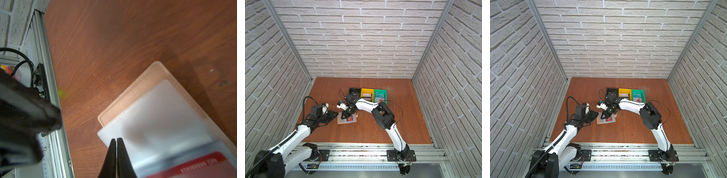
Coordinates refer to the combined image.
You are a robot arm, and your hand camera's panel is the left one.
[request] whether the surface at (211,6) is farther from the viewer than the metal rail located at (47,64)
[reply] no
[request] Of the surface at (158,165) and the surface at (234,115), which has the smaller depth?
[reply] The surface at (234,115), I think.
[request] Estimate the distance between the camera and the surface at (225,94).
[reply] Around 8.0 centimeters.
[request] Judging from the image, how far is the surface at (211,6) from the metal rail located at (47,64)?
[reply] Estimated: 35.1 centimeters.
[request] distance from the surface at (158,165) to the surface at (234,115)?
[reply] I'd say 7.5 centimeters.
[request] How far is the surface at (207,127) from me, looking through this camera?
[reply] Approximately 8.6 centimeters.
